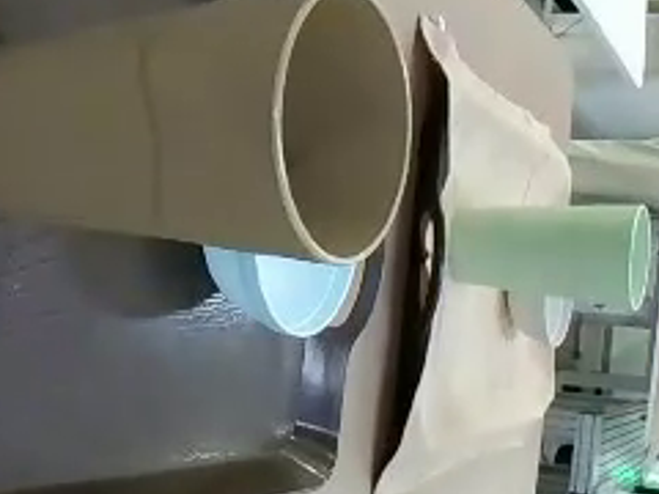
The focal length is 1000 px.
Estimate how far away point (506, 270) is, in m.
0.80
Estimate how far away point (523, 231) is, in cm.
78.9
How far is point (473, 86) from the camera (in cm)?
83.9
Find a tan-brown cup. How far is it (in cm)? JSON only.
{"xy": [155, 130], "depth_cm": 27.7}
